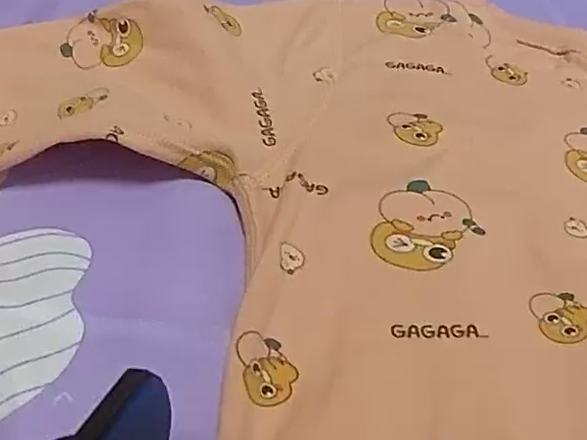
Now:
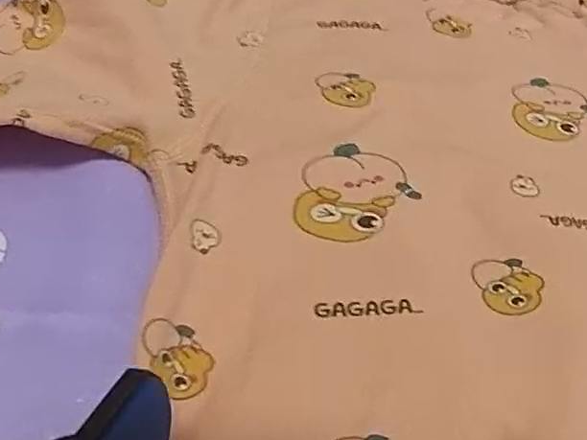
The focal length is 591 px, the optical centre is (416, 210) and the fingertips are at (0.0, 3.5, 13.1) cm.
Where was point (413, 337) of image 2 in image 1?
[478, 359]
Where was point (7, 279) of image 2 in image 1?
[92, 285]
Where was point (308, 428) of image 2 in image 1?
[384, 437]
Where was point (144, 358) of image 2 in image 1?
[236, 367]
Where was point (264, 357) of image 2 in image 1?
[345, 371]
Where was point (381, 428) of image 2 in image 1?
[450, 439]
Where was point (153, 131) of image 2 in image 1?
[240, 157]
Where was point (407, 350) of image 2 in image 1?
[472, 371]
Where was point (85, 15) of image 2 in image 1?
[165, 38]
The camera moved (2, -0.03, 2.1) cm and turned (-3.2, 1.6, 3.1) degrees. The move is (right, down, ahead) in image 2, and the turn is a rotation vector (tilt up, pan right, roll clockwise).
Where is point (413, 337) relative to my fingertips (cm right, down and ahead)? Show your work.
Match in image 1: (478, 359)
Lens distortion: small
Corrected for the turn = (478, 359) rotated by (3.2, -1.6, -3.1) degrees = (468, 321)
Parallax in x = 468 - 413 = 55 px
Pixels from centre = 468 - 416 = 52 px
Depth = (focal length * move right - pixels from centre * move ahead) / parallax = (591 * 2 - 52 * 2.1) / 55 = (1182 - 109.2) / 55 = 1072.8 / 55 = 19.5 cm
Right of the camera = (x - centre x) * depth / focal length = (413 - 416) * 19.5 / 591 = -0.1 cm
Down from the camera = (y - centre y) * depth / focal length = (337 - 210) * 19.5 / 591 = 4.2 cm
Offset = (right, down, depth) - fingertips = (-0.1, 4.2, 19.5) - (0.0, 3.5, 13.1) = (-0.1, 0.7, 6.4) cm
Between the fingers? no
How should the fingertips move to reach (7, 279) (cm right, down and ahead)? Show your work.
Match in image 1: (92, 285)
Lens distortion: too large to triangulate
Depth by eye ~ 16.7 cm
Right of the camera ~ -14.1 cm
Down from the camera ~ 2.4 cm
Offset = (right, down, depth) - fingertips = (-14.1, 2.4, 16.7) - (0.0, 3.5, 13.1) = (-14.1, -1.1, 3.6) cm
Between the fingers? no
